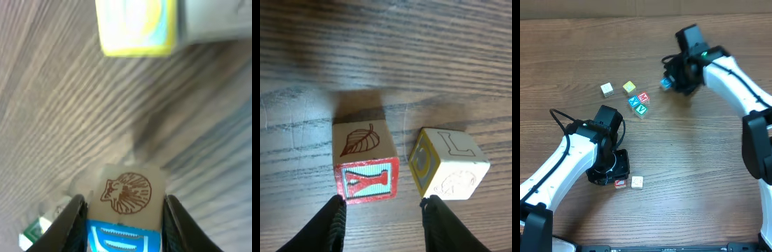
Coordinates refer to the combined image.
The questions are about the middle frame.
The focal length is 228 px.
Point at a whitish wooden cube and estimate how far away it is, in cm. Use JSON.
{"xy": [452, 168], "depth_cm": 11.4}
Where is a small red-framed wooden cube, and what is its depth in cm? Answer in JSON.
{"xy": [366, 168], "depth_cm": 10.2}
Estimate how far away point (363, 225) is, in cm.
18.3
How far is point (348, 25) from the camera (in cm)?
9.4
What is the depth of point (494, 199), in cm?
19.5
